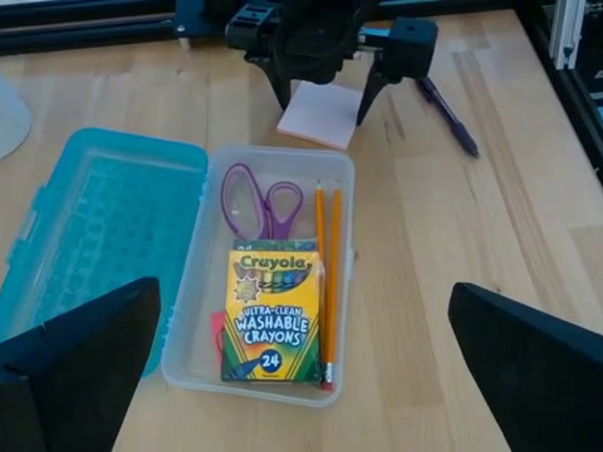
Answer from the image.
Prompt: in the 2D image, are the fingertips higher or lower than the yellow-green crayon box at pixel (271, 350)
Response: higher

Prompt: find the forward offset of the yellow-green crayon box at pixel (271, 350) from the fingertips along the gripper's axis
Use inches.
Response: 5.7 inches

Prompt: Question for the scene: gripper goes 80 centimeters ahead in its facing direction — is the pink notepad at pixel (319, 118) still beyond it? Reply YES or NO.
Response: NO

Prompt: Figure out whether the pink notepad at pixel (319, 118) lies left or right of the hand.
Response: right

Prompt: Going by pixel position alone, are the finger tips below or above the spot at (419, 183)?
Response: below

